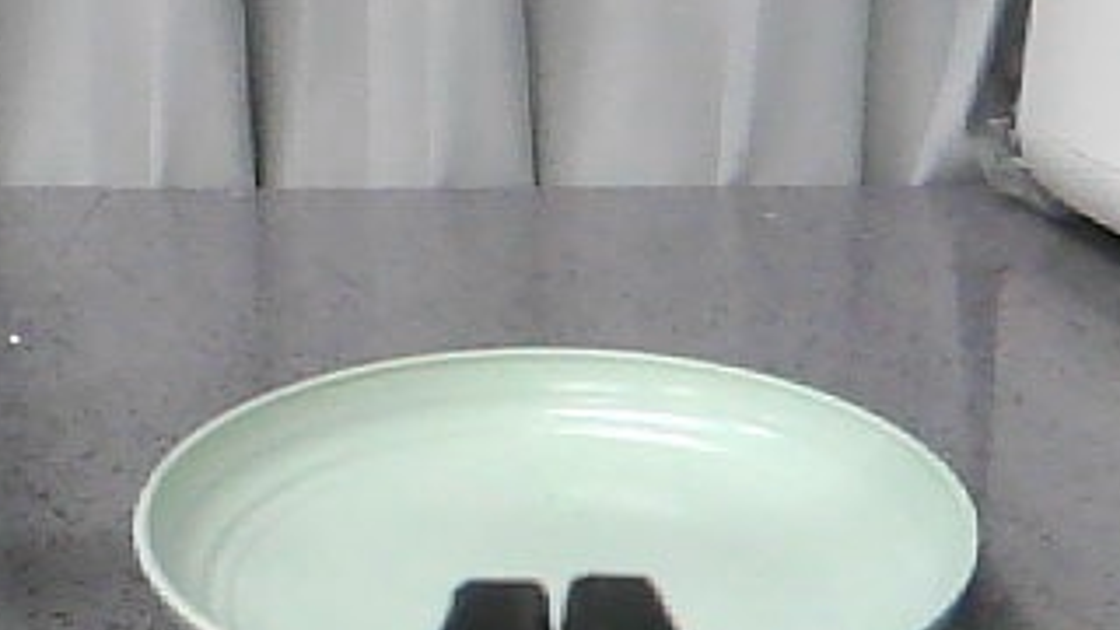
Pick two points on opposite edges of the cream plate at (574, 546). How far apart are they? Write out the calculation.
Physical size ≈ 18.6 cm
Edges: (138, 546), (974, 546)
Size in the image = 974 − 138 = 836 px
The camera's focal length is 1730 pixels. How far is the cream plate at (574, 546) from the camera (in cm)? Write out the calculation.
Depth = focal length × physical size / size in the image = 1730 × 18.6 / 836 = 38.5 cm
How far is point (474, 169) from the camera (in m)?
0.788
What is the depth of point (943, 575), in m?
0.380
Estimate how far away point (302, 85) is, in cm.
78.3
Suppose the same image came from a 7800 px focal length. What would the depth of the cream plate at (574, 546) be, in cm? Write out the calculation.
Depth = focal length × physical size / size in the image = 7800 × 18.6 / 836 = 173.5 cm
